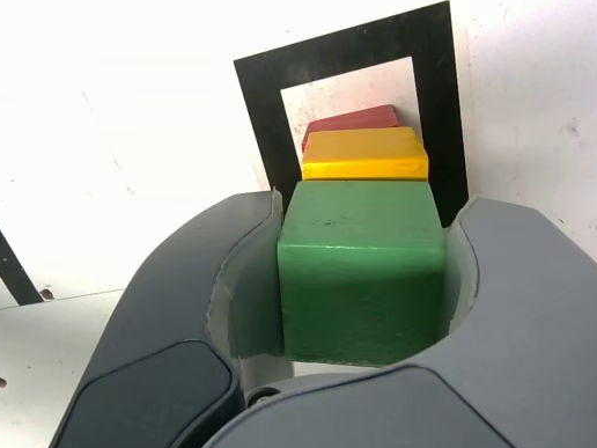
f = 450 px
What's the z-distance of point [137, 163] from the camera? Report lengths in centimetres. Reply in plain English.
From where the picture was taken, point [137, 163] is about 23.8 centimeters away.
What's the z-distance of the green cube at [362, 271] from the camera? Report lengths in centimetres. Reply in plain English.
From where the picture was taken, the green cube at [362, 271] is about 10.6 centimeters away.
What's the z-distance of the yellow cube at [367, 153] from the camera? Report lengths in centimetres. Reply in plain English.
From where the picture was taken, the yellow cube at [367, 153] is about 14.6 centimeters away.
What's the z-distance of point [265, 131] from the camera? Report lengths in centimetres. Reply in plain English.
From where the picture was taken, point [265, 131] is about 22.5 centimeters away.
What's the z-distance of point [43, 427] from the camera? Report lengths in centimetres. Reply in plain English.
From where the picture was taken, point [43, 427] is about 34.4 centimeters away.
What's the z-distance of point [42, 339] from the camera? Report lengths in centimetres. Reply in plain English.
From where the picture was taken, point [42, 339] is about 30.2 centimeters away.
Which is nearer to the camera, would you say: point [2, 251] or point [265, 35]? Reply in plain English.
Of the two, point [2, 251] and point [265, 35], the one nearest the camera is point [265, 35].
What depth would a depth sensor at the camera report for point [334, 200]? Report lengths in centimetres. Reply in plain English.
From where the picture was taken, point [334, 200] is about 12.5 centimeters away.
